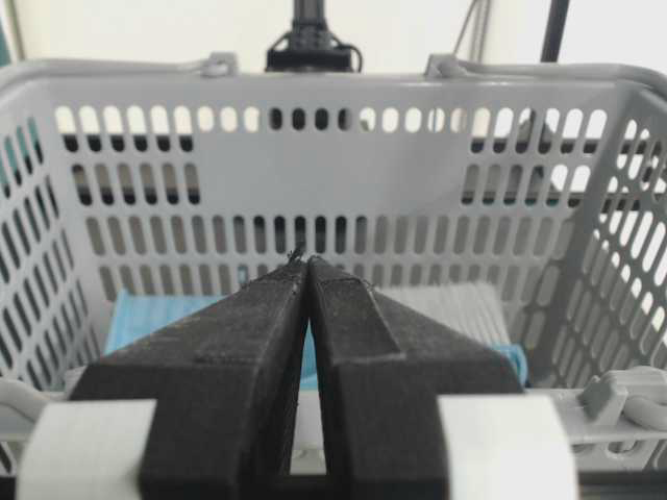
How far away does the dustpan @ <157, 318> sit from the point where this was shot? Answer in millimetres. Looks like 492 mm.
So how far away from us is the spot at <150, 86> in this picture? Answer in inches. I'd say 17.6 in.
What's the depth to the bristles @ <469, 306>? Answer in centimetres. About 50.3 cm.
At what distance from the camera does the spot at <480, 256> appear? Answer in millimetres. That's 548 mm.
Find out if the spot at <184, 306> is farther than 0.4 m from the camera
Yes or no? Yes.
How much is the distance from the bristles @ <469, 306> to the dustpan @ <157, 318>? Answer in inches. They're about 9.2 in apart.
